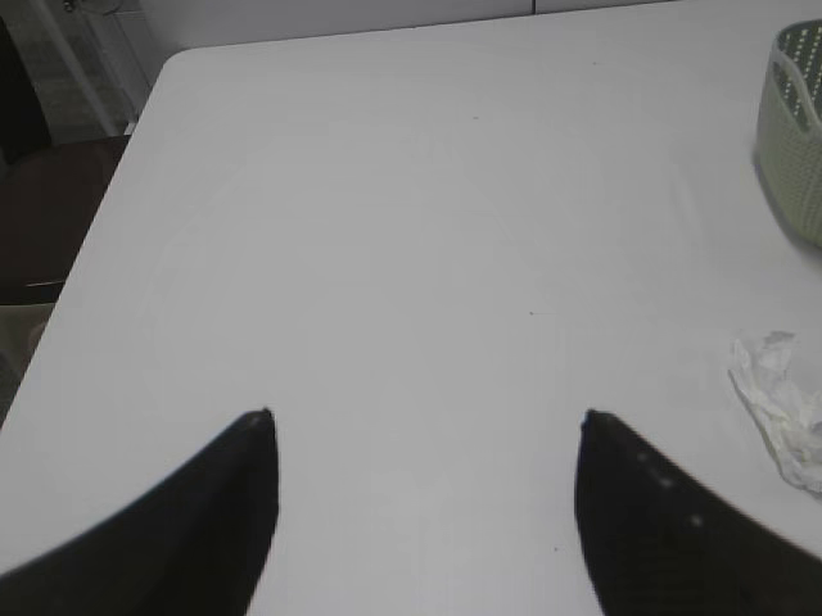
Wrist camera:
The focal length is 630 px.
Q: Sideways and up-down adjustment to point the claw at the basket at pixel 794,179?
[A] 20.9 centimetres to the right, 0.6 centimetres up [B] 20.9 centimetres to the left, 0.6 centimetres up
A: A
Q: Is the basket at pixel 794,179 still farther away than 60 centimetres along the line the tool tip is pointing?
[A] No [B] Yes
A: A
